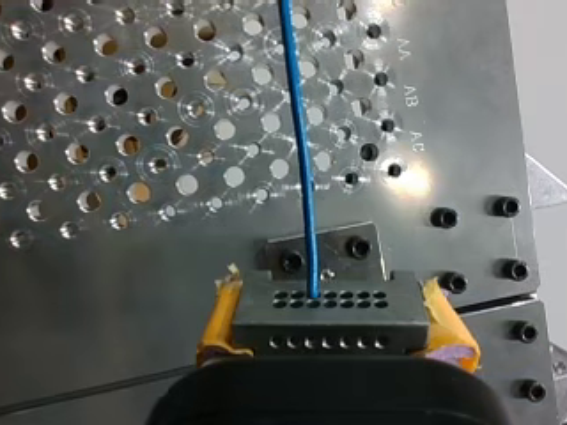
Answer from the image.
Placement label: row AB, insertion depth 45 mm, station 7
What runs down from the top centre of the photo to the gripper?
It is a thin blue cable.
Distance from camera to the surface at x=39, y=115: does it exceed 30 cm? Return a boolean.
false
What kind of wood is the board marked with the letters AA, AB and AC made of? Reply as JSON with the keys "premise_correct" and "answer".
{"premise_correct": false, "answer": "The board marked AA, AB and AC is not wood; it looks like a grey metal plate."}
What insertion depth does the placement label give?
45 mm
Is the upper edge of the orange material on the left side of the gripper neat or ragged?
Its upper edge is ragged.
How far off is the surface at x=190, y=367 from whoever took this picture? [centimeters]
23.6 cm
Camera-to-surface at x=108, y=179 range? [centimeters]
22.8 cm
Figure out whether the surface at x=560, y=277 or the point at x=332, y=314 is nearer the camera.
the point at x=332, y=314
